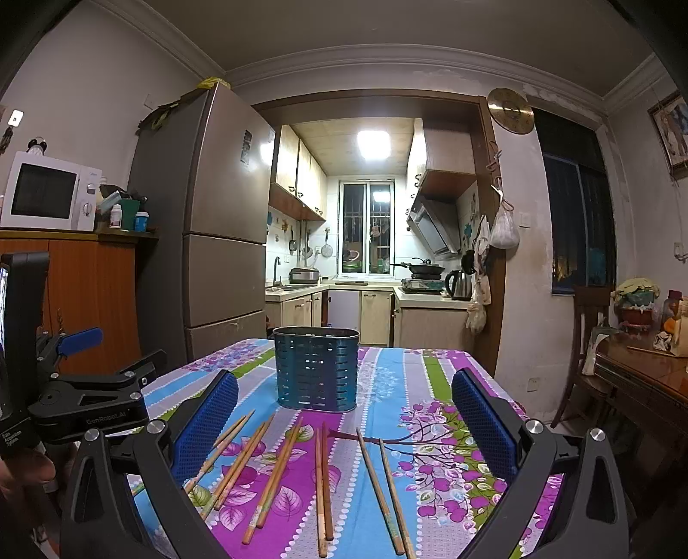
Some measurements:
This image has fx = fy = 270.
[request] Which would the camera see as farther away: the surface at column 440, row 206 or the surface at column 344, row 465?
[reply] the surface at column 440, row 206
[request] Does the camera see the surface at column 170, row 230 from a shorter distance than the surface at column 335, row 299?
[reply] yes
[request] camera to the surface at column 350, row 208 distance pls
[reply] 3.63 m, roughly.
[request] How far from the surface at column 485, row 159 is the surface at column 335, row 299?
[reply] I'd say 2.30 m.
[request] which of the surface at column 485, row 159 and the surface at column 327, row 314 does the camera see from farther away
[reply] The surface at column 327, row 314 lies farther out.
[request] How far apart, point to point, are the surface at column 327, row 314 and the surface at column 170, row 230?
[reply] It comes to 2.45 m.
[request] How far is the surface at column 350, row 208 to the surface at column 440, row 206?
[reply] Looks like 1.73 m.
